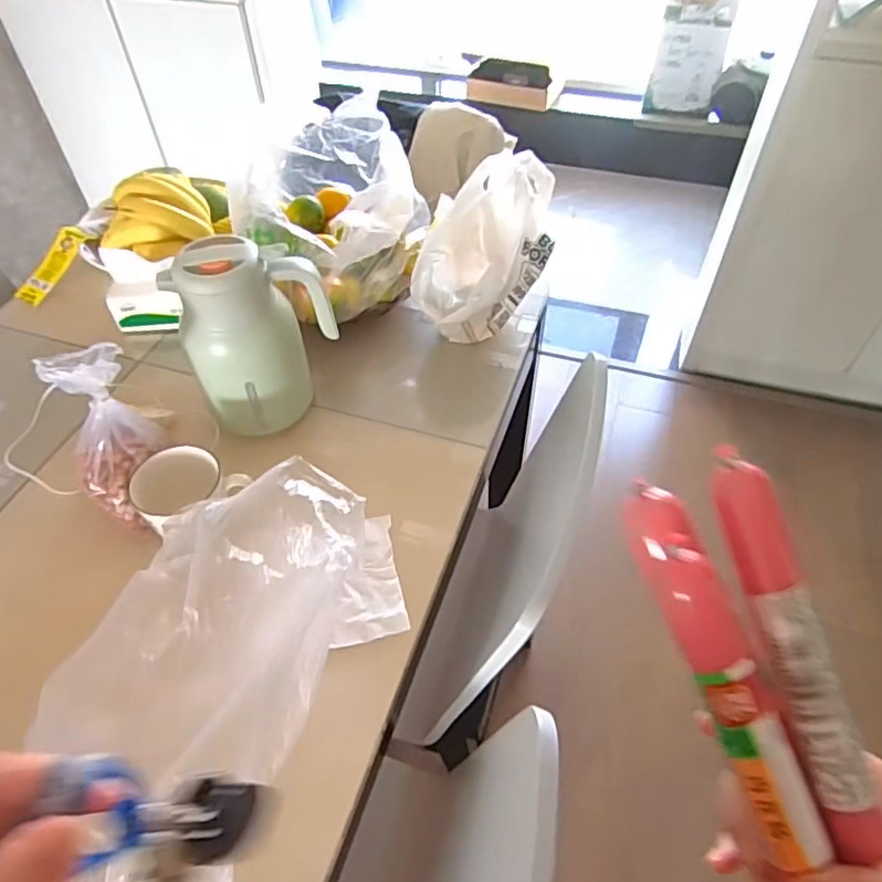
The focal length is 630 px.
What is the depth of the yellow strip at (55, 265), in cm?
102.0
